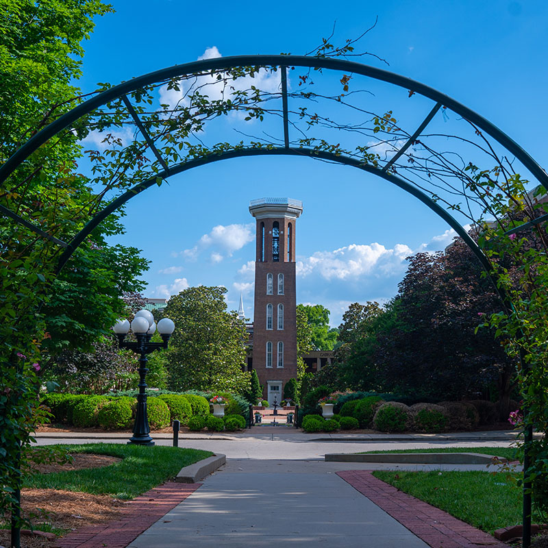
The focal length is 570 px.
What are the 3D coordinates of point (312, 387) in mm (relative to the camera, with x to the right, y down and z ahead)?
(2644, 7884, 39344)

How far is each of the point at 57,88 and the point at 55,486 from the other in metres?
9.25

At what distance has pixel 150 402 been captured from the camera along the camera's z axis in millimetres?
19922

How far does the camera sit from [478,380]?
65.7 ft

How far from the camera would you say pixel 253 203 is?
53.6 metres

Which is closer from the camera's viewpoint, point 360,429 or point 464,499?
point 464,499

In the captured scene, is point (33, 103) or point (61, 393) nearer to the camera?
point (33, 103)

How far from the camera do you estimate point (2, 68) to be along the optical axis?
11.5 m

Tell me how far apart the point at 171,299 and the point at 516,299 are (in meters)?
36.4

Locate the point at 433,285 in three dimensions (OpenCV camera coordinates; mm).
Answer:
(6241, 470, 22172)

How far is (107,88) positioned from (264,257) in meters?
46.8

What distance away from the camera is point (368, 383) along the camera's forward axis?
1085 inches

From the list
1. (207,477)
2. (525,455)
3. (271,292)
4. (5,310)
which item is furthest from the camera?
(271,292)

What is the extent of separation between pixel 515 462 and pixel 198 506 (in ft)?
22.1

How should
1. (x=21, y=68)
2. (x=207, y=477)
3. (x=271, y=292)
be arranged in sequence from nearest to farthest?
(x=207, y=477) → (x=21, y=68) → (x=271, y=292)

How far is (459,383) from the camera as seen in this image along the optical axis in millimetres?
21547

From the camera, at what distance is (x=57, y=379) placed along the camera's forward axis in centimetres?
2484

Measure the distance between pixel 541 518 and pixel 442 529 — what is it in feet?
3.02

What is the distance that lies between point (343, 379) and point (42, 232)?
24.8 metres

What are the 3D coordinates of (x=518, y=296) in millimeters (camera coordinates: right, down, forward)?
(1998, 188, 4629)

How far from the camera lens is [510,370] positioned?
2094 centimetres

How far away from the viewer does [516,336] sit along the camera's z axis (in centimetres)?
457
